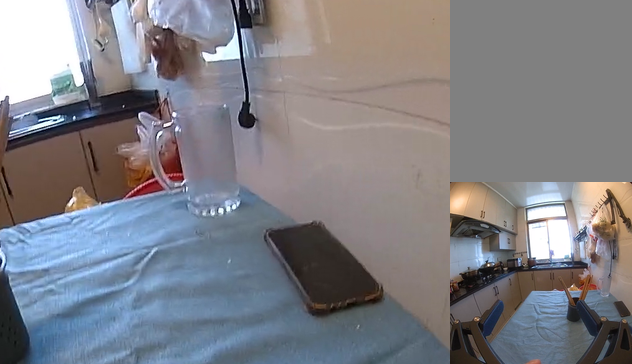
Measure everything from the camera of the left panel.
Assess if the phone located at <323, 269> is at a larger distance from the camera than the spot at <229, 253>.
No.

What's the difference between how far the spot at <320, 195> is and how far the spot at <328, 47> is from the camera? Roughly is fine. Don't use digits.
Twelve centimetres.

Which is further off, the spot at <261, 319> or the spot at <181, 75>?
The spot at <181, 75>.

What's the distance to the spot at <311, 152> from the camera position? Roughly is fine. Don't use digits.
Sixty-four centimetres.

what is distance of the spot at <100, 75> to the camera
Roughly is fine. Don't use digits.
One hundred eighty-nine centimetres.

